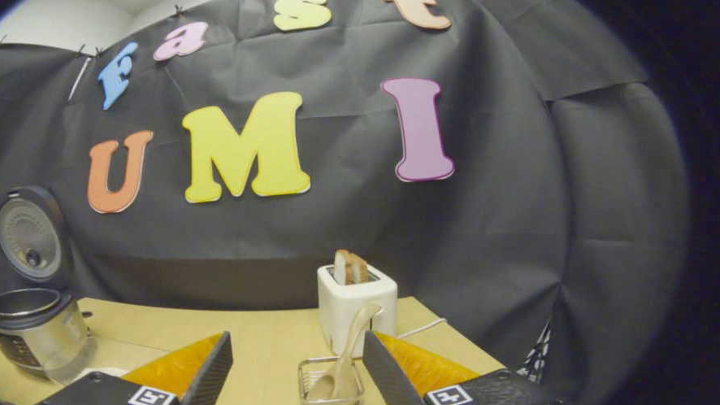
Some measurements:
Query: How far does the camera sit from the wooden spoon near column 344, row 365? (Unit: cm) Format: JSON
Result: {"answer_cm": 26.8}
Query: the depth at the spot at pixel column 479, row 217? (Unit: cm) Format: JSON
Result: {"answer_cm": 67.1}
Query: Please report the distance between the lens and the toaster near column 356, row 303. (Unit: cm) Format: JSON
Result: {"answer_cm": 40.3}
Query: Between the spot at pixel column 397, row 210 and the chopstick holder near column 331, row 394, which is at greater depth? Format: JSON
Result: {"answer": "spot at pixel column 397, row 210"}
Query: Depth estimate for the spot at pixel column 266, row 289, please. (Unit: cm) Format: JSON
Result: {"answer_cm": 63.7}
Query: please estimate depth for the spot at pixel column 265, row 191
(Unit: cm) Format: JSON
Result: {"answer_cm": 63.3}
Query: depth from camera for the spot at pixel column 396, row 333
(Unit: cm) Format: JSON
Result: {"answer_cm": 49.9}
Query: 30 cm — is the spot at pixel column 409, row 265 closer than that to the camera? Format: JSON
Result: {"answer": false}
